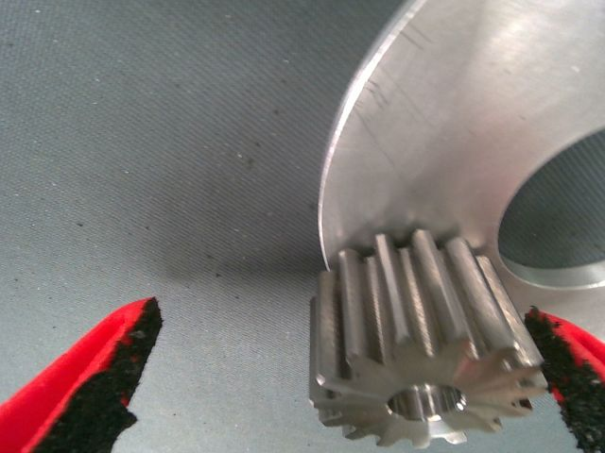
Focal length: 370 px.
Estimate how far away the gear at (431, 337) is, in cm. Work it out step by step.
Actual size ≈ 4.3 cm
Edges: (311, 351), (524, 327)
Size in the image = sqrt((524 - 311)^2 + (351 - 327)^2) = 214 px
Depth = focal length * actual size / size in the image = 370 * 4.3 / 214 = 7.4 cm
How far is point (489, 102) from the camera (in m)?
0.069
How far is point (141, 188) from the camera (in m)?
0.092
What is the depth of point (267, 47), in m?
0.072
